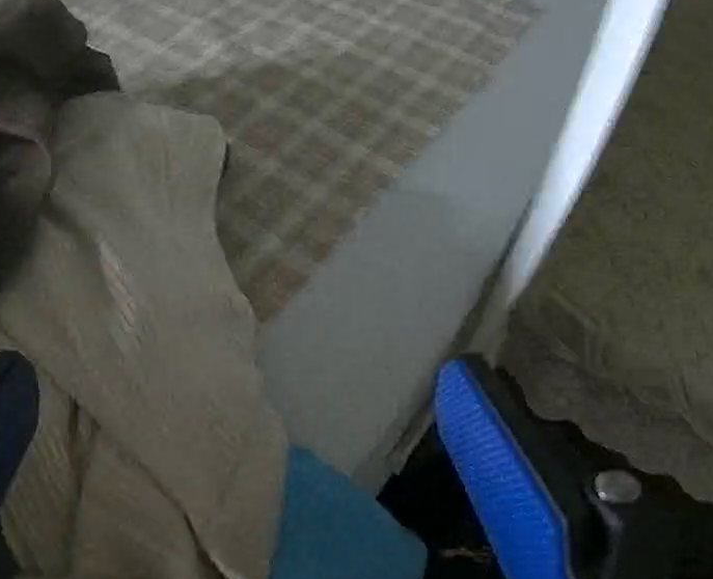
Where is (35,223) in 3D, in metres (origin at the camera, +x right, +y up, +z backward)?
(-0.113, 0.021, -0.204)

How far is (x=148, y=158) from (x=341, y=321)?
132 millimetres

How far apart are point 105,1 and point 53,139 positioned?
338 mm

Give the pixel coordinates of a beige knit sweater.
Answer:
(153, 380)

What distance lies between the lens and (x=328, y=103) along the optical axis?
422 mm

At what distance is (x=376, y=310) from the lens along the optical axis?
12.98 inches

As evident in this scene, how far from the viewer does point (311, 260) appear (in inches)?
13.50

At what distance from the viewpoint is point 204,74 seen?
430mm

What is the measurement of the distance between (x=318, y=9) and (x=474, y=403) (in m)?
0.464

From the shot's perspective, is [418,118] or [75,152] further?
[418,118]

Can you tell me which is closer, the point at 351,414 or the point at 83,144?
the point at 83,144

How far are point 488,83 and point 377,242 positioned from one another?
18.3 cm

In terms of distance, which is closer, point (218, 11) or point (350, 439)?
point (350, 439)

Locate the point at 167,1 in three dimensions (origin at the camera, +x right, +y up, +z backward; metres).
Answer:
(-0.158, 0.247, -0.489)

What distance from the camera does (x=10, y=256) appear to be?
0.192 meters

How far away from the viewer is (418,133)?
412 millimetres

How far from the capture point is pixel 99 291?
0.200 m

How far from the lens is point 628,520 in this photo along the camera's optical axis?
7.5cm
